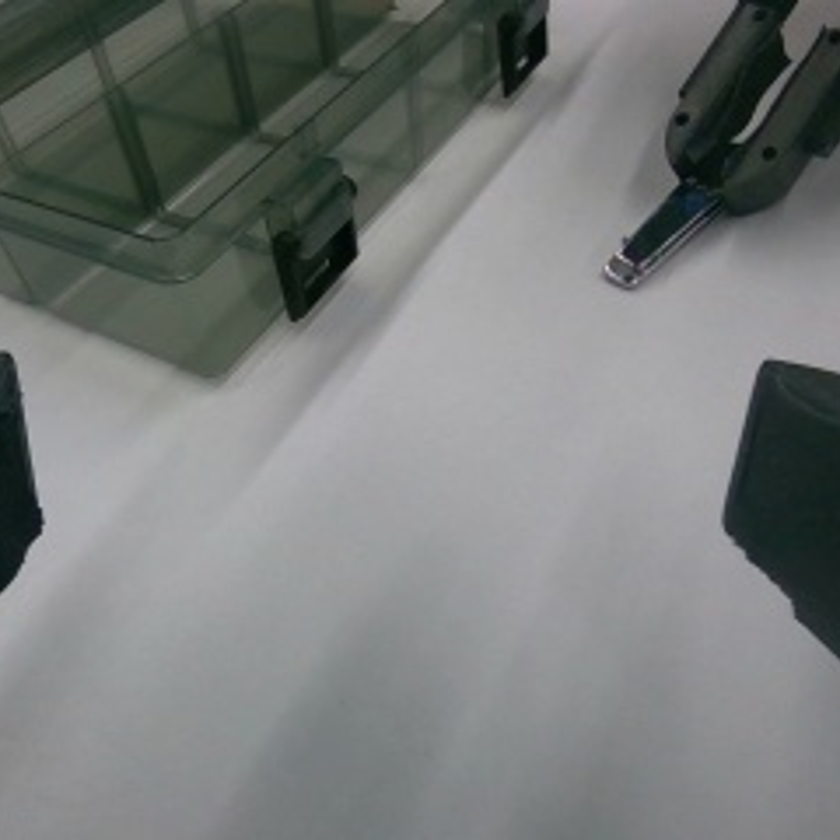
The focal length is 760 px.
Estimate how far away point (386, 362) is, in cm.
17.8
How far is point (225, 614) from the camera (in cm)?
14.1
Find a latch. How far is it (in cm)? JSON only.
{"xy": [313, 211], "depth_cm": 17.0}
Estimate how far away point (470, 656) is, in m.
0.130
